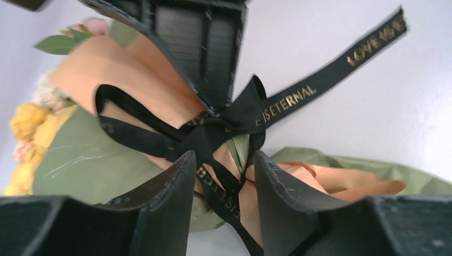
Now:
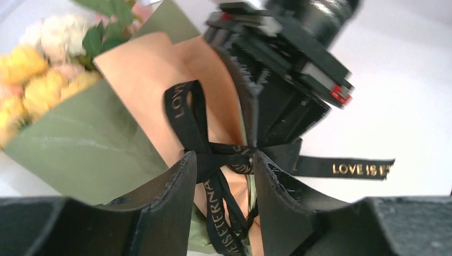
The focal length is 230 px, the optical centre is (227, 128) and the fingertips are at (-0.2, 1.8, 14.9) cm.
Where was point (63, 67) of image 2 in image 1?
[60, 110]
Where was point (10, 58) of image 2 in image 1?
[15, 117]
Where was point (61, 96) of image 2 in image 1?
[56, 131]
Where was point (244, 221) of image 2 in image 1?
[235, 178]
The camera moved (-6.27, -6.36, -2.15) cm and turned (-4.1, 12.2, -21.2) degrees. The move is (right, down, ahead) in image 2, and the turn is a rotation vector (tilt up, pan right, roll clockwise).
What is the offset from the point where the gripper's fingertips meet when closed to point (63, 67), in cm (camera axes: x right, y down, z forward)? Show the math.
Match in image 1: (60, 110)
Lens distortion: small
With the camera's turn undone = (60, 110) rotated by (4.1, -12.2, 21.2) degrees = (-6, 5)
Shift in x = -6 - 63 = -69 px
Pixels from centre = -6 - 227 = -233 px
Depth = (focal length × move right - pixels from centre × move ahead) / shift = (230 × (-6.27) - (-233) × (-2.15)) / (-69) = (-1442.1 - 500.95) / (-69) = -1943.05 / (-69) = 28.2 cm
Right of the camera ≈ -20.3 cm
Down from the camera ≈ -7.6 cm
Offset = (right, down, depth) - fingertips = (-20.3, -7.6, 28.2) - (-0.2, 1.8, 14.9) = (-20.1, -9.4, 13.3) cm
Would the fingertips close on that exact spot? no
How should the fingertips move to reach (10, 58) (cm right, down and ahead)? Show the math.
Match in image 1: (15, 117)
Lens distortion: small
With the camera's turn undone = (15, 117) rotated by (4.1, -12.2, 21.2) degrees = (-76, -14)
Shift in x = -76 - 10 = -86 px
Pixels from centre = -76 - 227 = -303 px
Depth = (focal length × move right - pixels from centre × move ahead) / shift = (230 × (-6.27) - (-303) × (-2.15)) / (-86) = (-1442.1 - 651.45) / (-86) = -2093.55 / (-86) = 24.3 cm
Right of the camera ≈ -23.1 cm
Down from the camera ≈ -7.5 cm
Offset = (right, down, depth) - fingertips = (-23.1, -7.5, 24.3) - (-0.2, 1.8, 14.9) = (-22.9, -9.3, 9.4) cm
Would the fingertips close on that exact spot? no
